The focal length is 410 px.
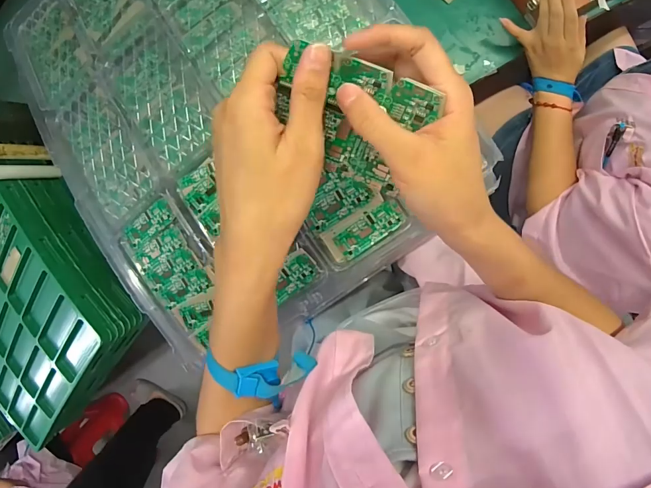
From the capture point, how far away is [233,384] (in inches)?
9.92

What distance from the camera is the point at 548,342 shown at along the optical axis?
0.616 ft

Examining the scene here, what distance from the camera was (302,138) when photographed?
18.9cm

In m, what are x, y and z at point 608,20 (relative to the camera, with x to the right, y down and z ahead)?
(0.939, -0.790, 0.998)

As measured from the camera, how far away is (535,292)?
8.99 inches

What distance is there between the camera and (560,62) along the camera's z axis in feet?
1.35

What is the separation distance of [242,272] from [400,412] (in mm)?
118

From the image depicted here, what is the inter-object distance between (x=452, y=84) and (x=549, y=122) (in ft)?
1.18

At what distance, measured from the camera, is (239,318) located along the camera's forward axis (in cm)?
22.8

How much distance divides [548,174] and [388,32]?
391mm

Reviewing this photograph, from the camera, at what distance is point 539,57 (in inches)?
16.93

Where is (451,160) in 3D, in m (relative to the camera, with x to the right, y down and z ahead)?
(0.062, -0.041, 0.193)

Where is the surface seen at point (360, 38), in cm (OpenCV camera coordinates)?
(1.4, -9.7, 17.5)

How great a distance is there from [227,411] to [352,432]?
122mm

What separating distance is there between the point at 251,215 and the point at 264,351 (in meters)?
0.10

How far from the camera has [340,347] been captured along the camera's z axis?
29.4 cm

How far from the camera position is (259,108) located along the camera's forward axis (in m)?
0.18
